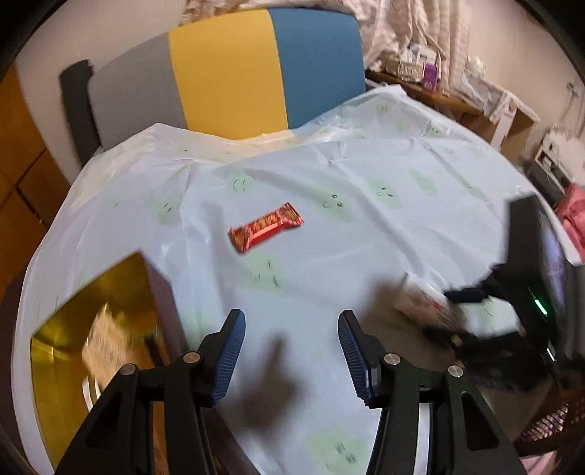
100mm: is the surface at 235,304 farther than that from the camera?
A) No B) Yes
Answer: B) Yes
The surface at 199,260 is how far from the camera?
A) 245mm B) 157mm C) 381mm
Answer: A) 245mm
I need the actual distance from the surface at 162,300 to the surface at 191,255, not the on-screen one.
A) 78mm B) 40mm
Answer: A) 78mm
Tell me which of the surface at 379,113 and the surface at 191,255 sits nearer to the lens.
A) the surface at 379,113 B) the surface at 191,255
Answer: B) the surface at 191,255
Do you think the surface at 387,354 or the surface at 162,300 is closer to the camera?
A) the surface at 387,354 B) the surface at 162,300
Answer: A) the surface at 387,354
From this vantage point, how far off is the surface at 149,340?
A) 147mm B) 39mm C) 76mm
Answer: A) 147mm
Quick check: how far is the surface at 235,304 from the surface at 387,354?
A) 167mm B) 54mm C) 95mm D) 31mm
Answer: A) 167mm
